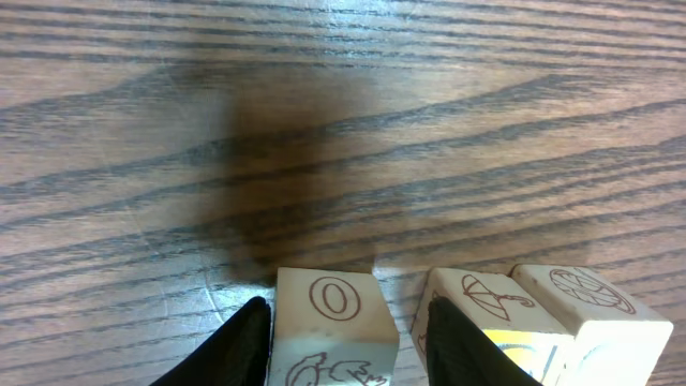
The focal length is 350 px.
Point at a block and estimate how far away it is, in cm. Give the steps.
Location: (337, 339)
Endpoints: (274, 326), (397, 336)
Size in pixels = sqrt((397 - 274)^2 + (336 - 326)^2) = 123 px
Real size ≈ 2.9 cm
Depth = focal length * real size / size in pixels = 350 * 2.9 / 123 = 8.3 cm
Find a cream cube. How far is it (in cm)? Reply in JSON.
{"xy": [530, 336], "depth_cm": 8.8}
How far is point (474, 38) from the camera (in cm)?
9.2
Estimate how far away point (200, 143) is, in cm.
9.1
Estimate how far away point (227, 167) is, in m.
0.09
